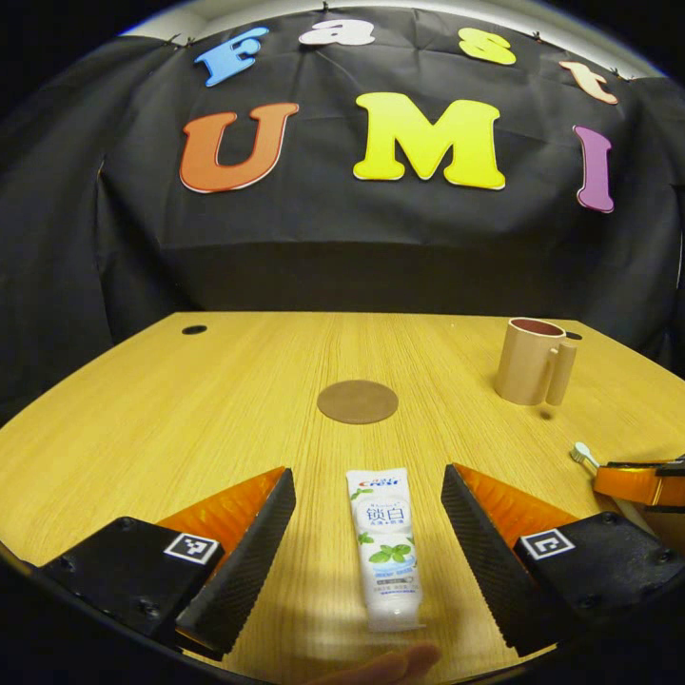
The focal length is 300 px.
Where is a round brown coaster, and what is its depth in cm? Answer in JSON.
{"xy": [358, 401], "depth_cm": 33.6}
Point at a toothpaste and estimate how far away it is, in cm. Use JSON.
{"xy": [379, 493], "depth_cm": 19.4}
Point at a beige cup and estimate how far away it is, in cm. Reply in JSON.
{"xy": [539, 350], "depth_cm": 29.4}
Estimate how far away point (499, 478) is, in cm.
21.7
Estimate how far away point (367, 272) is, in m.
0.63
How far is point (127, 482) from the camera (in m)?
0.17
